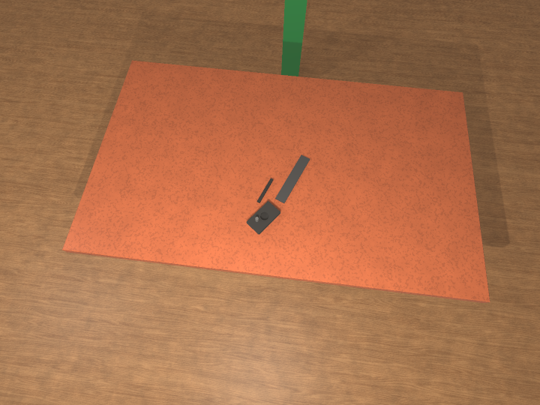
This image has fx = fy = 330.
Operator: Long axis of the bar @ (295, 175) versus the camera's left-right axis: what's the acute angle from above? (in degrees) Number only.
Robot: 61
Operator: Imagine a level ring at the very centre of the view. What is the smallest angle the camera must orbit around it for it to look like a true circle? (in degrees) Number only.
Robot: 23
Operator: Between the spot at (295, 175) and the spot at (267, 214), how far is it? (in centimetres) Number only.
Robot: 16.3
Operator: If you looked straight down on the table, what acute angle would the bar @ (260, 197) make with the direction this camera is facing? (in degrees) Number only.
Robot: 27
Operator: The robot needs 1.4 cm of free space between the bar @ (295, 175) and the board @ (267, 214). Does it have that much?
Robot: yes
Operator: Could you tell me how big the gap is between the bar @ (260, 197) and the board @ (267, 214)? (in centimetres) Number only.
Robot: 1.7
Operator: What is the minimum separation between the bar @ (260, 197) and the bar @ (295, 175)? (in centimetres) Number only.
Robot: 3.5
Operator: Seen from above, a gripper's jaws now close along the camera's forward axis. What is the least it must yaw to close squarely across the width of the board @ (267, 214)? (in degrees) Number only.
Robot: 46
